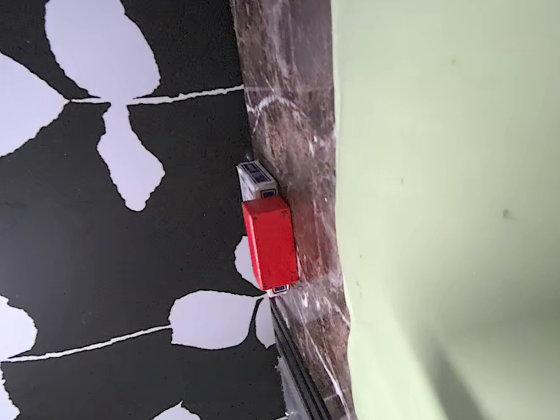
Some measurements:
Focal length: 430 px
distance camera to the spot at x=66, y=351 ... 485 mm
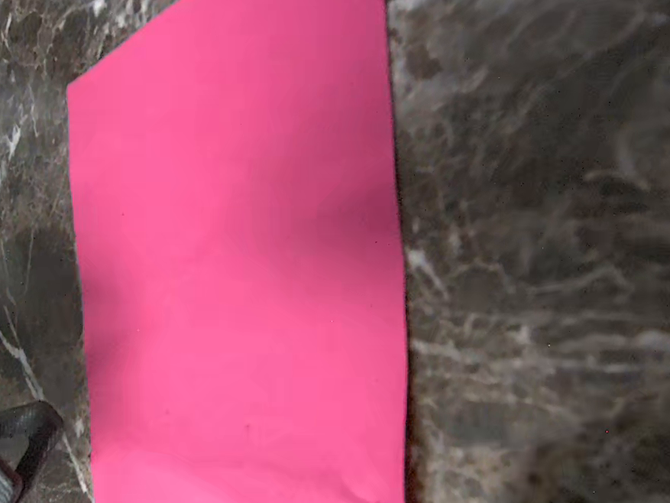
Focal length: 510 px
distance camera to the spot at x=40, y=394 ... 230 mm
